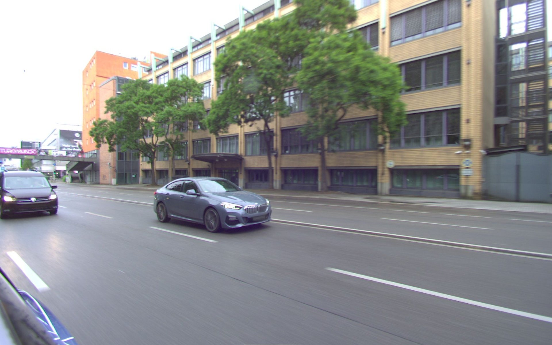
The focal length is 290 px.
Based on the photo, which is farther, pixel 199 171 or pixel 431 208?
pixel 199 171

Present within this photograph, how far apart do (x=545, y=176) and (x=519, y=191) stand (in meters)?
1.68

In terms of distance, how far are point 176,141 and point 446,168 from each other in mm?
30512

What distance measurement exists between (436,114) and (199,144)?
104 feet

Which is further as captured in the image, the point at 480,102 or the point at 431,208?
the point at 480,102

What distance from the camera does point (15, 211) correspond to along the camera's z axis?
11206 millimetres

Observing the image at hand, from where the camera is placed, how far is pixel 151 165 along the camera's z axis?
168 feet

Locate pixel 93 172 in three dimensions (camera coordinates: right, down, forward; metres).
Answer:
(-39.39, 0.16, 63.54)

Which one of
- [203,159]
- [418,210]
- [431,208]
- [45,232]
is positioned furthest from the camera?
[203,159]

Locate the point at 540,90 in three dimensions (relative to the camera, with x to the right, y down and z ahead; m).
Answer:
(27.56, -8.04, 29.35)

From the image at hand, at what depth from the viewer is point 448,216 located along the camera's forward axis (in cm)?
1066

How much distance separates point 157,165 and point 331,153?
35059 millimetres

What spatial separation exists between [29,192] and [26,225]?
132 inches

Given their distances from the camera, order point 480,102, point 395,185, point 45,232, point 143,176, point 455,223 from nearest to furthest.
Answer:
point 45,232 < point 455,223 < point 480,102 < point 395,185 < point 143,176

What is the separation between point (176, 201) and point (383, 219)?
6.75 metres

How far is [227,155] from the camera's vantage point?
3318 centimetres

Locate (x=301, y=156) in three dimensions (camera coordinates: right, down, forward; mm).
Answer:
(3090, -1540, 29540)

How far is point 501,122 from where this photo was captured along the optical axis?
27.6 m

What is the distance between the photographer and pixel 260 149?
33996mm

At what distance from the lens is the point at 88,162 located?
188ft

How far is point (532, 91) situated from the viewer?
27.0 m

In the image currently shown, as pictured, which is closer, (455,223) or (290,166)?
(455,223)

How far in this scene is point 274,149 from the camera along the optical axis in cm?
3182
